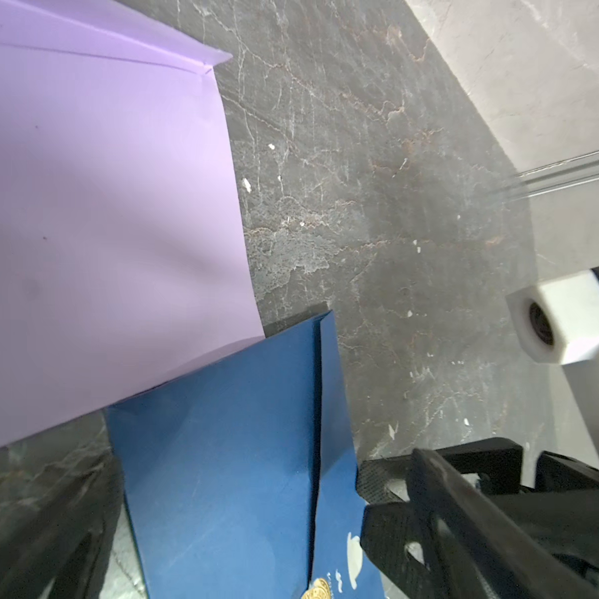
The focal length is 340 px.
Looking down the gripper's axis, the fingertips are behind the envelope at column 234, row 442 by 1.0 inches.
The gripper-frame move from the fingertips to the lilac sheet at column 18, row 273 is 2.5 inches left, 2.0 inches up and 0.6 inches forward.
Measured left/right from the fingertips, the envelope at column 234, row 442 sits 0.5 inches left.
